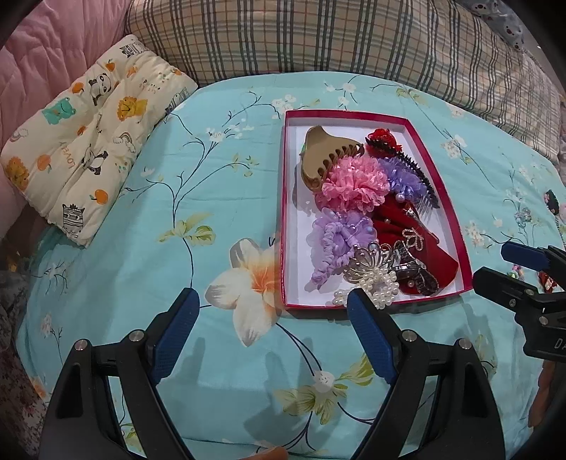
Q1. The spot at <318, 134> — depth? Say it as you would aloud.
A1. twenty-four centimetres

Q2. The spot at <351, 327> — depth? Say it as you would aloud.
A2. seventeen centimetres

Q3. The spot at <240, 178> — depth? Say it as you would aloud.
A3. twenty-eight centimetres

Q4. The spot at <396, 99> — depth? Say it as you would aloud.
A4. thirty-one centimetres

